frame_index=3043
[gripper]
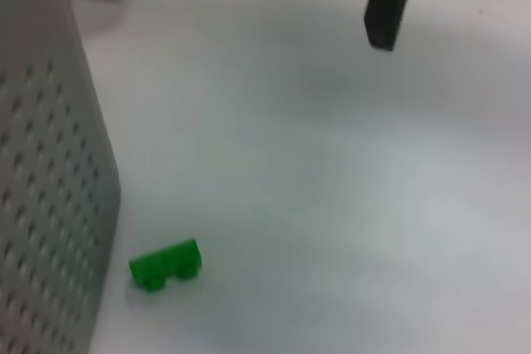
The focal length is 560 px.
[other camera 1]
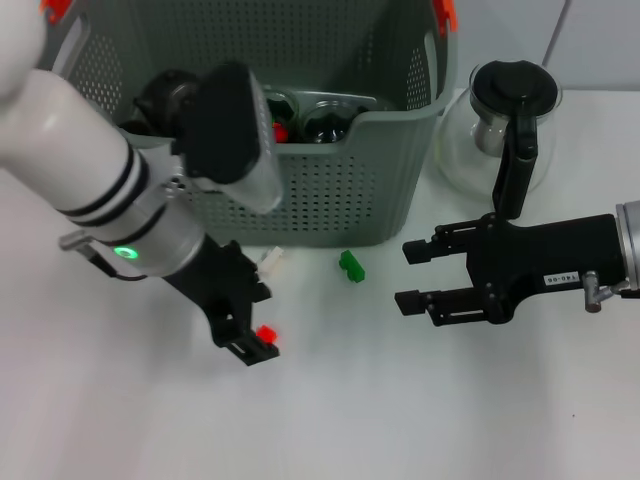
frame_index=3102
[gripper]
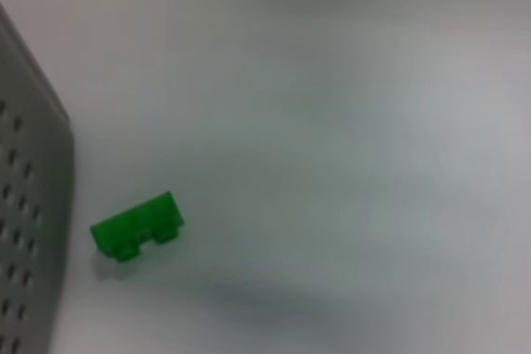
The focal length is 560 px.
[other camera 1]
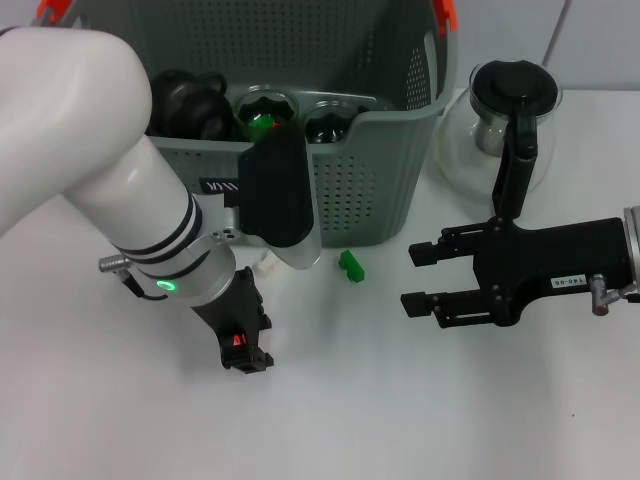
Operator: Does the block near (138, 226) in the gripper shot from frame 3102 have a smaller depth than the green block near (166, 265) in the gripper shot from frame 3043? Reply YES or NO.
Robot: YES.
